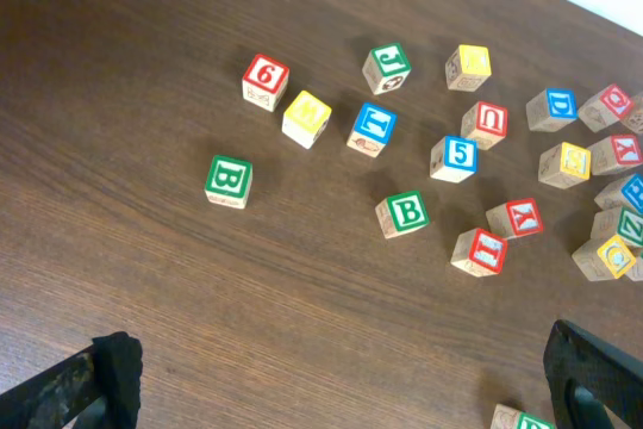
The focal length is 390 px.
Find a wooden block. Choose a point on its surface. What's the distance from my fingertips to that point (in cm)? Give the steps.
Where the fingertips would meet: at (327, 352), depth ~ 9.5 cm
Wooden block: at (565, 160), depth ~ 35.7 cm
Ahead = object depth - fingertip depth = 35.7 - 9.5 = 26.2 cm
Right of the fingertips ~ 21.8 cm
Down from the fingertips ~ -8.5 cm
Straight-line distance = sqrt(ahead**2 + right**2 + down**2) = sqrt(26.2**2 + 21.8**2 + (-8.5)**2) = 35.1 cm
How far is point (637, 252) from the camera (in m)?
0.350
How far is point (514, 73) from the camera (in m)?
0.412
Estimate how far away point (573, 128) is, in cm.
40.7
